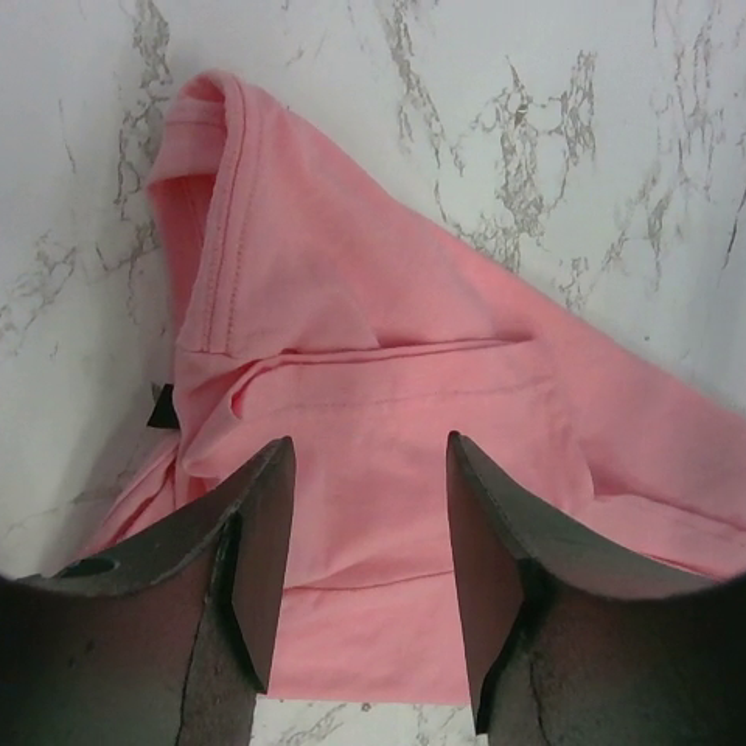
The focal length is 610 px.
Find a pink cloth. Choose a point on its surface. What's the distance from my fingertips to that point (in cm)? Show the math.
Where the fingertips would meet: at (367, 451), depth ≈ 14.9 cm
Pink cloth: at (342, 327), depth ≈ 21.6 cm
Forward = object depth - fingertip depth = 21.6 - 14.9 = 6.7 cm
Right of the fingertips ≈ -0.9 cm
Down from the fingertips ≈ -3.6 cm
Total distance = sqrt(forward^2 + right^2 + down^2) = sqrt(6.7^2 + (-0.9)^2 + (-3.6)^2) = 7.7 cm
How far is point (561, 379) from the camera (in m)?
0.288
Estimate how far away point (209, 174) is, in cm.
19.0
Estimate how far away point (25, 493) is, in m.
0.190
